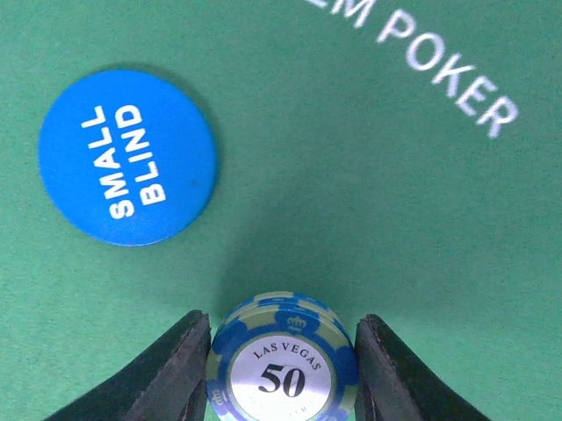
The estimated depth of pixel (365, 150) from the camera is 10.0 centimeters.
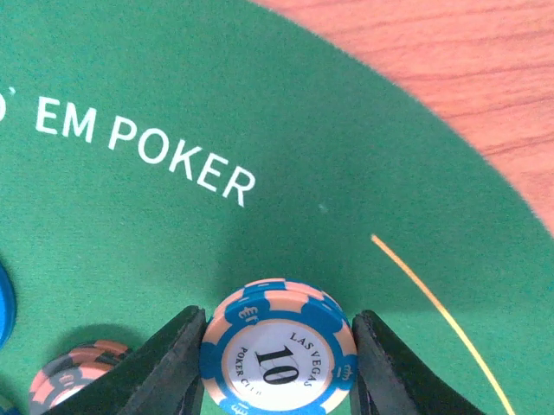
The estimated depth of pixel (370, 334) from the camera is 7.8 centimeters.
